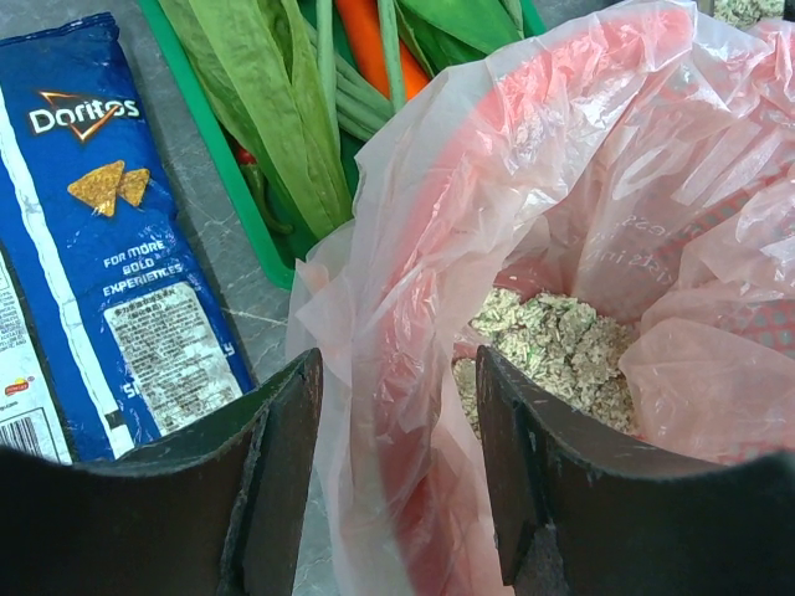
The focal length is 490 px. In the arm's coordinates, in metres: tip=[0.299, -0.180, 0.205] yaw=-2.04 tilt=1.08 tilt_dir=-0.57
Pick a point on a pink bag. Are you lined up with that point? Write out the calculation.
Pink bag: at (559, 149)
Spot straight below the gripper: (397, 362)
Gap right in the image ≈ 0.051 m
Gap up in the image ≈ 0.069 m
Image right, in the arm's axes = (cos(yaw), sin(yaw)) = (cos(-2.04), sin(-2.04)) = (-0.452, -0.892)
Image up, in the arm's axes = (-sin(yaw), cos(yaw)) = (0.892, -0.452)
Move = gap right · image right + gap up · image up = 0.051 · (-0.452, -0.892) + 0.069 · (0.892, -0.452) = (0.038, -0.077) m
Goal = tip + move = (0.299, -0.180) + (0.038, -0.077) = (0.337, -0.257) m
Distance to move = √(0.038² + (-0.077)²) = 0.086 m
Lined up (within 0.02 m)? 0.086 ≥ 0.02, so no
